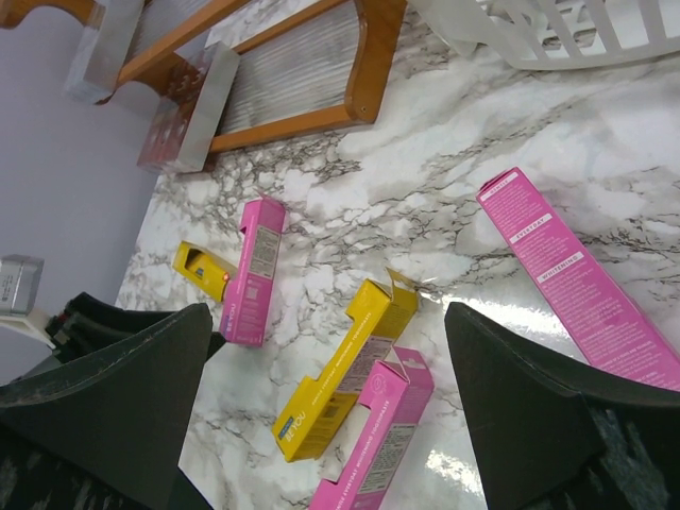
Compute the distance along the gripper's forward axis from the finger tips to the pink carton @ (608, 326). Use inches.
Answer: 1.0 in.
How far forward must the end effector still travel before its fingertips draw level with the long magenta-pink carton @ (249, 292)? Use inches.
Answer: 6.9 in.
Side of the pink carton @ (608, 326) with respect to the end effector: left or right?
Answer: Right.
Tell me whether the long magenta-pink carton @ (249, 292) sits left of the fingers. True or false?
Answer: True.
